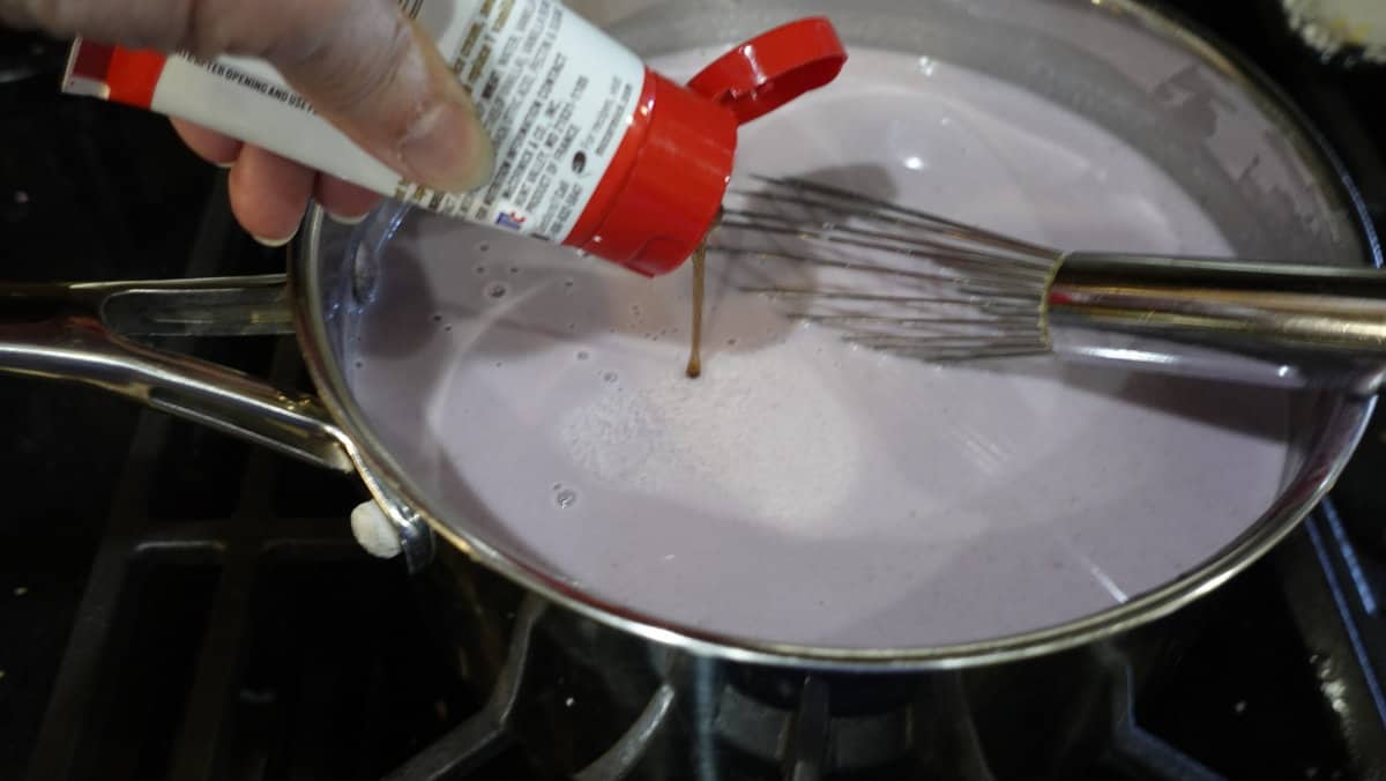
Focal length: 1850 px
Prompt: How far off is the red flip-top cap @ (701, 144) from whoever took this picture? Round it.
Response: About 32cm from the camera.

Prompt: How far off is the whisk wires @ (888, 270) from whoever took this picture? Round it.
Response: About 40cm from the camera.

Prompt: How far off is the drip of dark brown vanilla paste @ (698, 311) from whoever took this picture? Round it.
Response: About 39cm from the camera.

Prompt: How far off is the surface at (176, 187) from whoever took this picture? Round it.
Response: About 46cm from the camera.

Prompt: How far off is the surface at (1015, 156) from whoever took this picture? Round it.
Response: About 45cm from the camera.

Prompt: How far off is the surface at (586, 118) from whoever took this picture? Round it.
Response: About 31cm from the camera.

